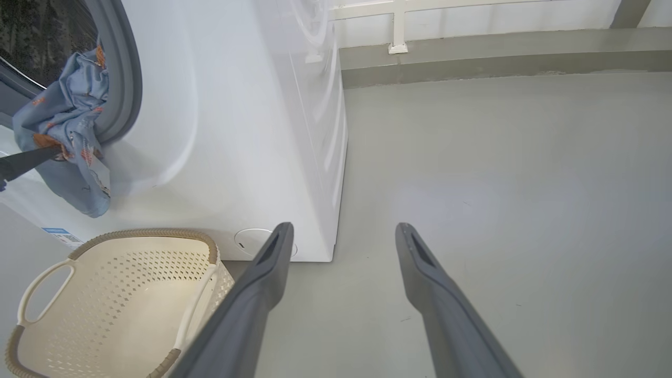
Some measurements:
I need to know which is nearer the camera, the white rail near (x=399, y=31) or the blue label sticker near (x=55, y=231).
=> the blue label sticker
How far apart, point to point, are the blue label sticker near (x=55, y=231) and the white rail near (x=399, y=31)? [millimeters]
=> about 990 millimeters
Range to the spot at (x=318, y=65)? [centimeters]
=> about 35.0 centimeters
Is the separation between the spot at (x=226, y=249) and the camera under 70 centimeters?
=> yep
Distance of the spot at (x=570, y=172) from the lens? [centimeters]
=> about 51.8 centimeters
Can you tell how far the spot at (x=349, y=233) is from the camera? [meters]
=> about 0.487 meters
